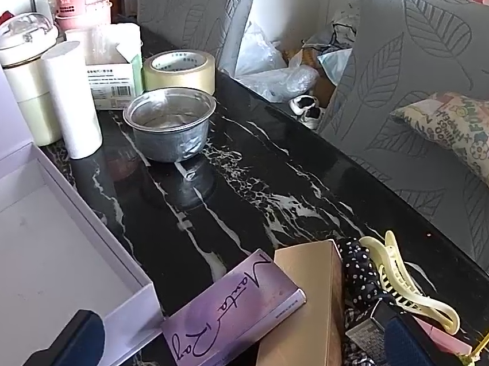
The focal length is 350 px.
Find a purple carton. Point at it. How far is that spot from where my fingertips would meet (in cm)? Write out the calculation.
Where the fingertips would meet: pixel (240, 304), depth ≈ 13.1 cm
Purple carton: pixel (231, 315), depth ≈ 21.0 cm
Forward = object depth - fingertip depth = 21.0 - 13.1 = 7.9 cm
Right of the fingertips ≈ -0.6 cm
Down from the fingertips ≈ 2.8 cm
Distance = sqrt(forward^2 + right^2 + down^2) = sqrt(7.9^2 + (-0.6)^2 + 2.8^2) = 8.4 cm
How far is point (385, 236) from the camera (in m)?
0.293
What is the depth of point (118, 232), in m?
0.303
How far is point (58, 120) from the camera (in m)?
0.346
